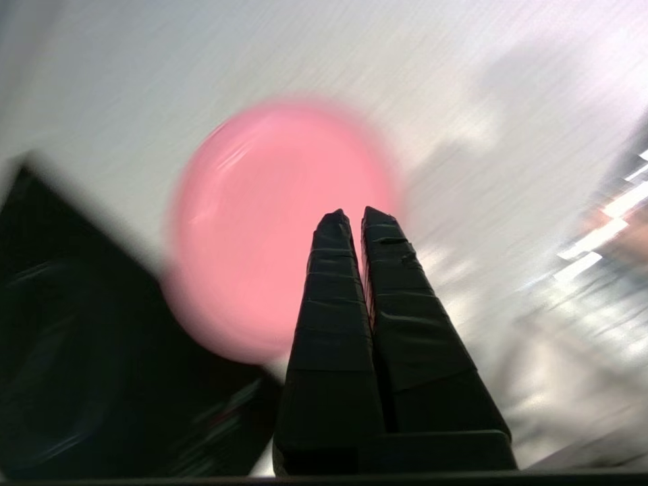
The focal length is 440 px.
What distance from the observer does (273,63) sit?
1.203ft

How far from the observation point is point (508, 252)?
288 mm

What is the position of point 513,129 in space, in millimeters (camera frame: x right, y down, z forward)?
(128, -77, 299)

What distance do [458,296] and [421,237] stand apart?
1.85 inches

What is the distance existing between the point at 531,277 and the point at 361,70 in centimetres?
19.6

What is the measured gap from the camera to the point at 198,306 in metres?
0.37

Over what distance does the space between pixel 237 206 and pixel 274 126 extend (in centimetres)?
7.1

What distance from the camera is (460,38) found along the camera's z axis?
32.0cm

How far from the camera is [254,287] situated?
0.35 m

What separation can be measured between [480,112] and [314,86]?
12.9 centimetres

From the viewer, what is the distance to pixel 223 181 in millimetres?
365

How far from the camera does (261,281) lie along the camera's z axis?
13.67 inches

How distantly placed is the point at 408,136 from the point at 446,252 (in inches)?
3.51

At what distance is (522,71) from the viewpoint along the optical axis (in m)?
0.30

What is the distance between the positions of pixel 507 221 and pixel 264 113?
0.675ft

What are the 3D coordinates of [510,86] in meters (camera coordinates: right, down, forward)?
(0.128, -0.108, 0.304)

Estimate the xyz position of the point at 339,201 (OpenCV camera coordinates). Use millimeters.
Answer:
(11, -31, 331)

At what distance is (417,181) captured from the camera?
1.029 feet
